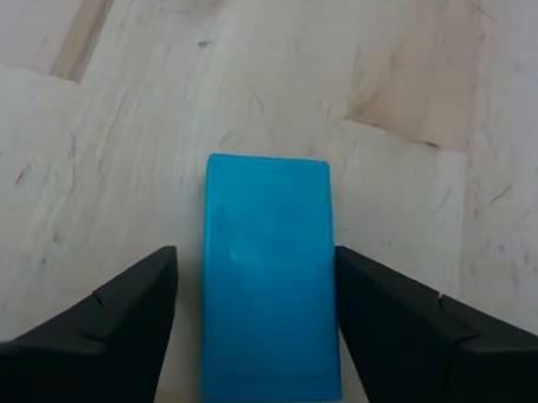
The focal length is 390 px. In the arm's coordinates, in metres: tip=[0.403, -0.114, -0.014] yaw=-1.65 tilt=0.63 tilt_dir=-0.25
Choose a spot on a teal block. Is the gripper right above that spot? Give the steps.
Teal block: pixel (267, 272)
Where the gripper would land: (255, 260)
Gap right in the image ≈ 0.000 m
Gap up in the image ≈ -0.004 m
Image right, in the arm's axes = (cos(yaw), sin(yaw)) = (cos(-1.65), sin(-1.65)) = (-0.079, -0.997)
Image up, in the arm's axes = (-sin(yaw), cos(yaw)) = (0.997, -0.079)
Move = gap right * image right + gap up * image up = 0.000 * (-0.079, -0.997) + (-0.004) * (0.997, -0.079) = (-0.004, 0.000) m
Goal = tip + move = (0.403, -0.114) + (-0.004, 0.000) = (0.399, -0.114) m
Length of the move = sqrt((-0.004)^2 + 0.000^2) = 0.004 m
Lined up (within 0.02 m)? 0.004 < 0.02, so yes
